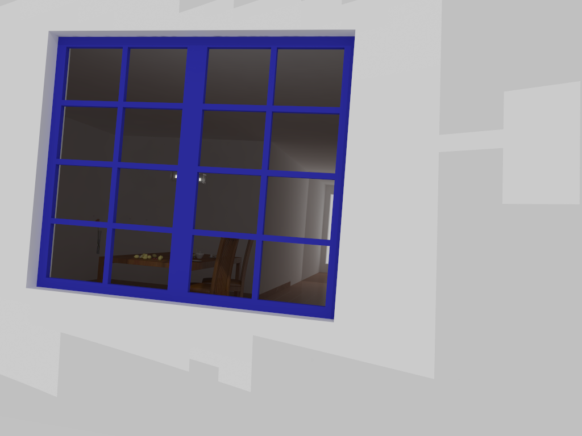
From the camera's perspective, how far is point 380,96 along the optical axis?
2.43 m

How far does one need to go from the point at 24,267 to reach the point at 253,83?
276 centimetres

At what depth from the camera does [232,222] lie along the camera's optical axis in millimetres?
7985

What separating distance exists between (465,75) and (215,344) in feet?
5.85

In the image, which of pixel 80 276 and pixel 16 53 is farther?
pixel 80 276

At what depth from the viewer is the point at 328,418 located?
7.93 ft

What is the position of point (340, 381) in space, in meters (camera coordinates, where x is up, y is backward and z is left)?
(-0.79, -2.41, -0.24)

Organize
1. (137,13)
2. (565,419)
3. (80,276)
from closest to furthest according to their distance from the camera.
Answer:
(565,419) → (137,13) → (80,276)

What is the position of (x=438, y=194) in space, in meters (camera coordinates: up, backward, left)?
(0.11, -2.36, -0.69)

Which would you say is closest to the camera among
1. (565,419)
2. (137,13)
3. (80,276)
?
(565,419)

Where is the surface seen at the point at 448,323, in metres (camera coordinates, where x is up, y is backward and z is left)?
(-0.49, -2.33, -0.73)

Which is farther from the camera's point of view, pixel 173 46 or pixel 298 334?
pixel 173 46

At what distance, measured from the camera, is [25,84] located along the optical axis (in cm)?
282

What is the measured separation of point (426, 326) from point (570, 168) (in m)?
0.96

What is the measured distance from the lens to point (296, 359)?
8.07 feet

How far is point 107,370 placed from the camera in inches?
104

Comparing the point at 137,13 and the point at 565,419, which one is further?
the point at 137,13

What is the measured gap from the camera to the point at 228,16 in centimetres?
260

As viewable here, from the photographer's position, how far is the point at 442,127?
2.37 metres

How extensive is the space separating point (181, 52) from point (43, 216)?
186 cm

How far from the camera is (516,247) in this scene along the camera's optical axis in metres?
2.28

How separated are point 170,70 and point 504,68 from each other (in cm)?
312

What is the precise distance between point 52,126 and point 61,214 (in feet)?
15.6
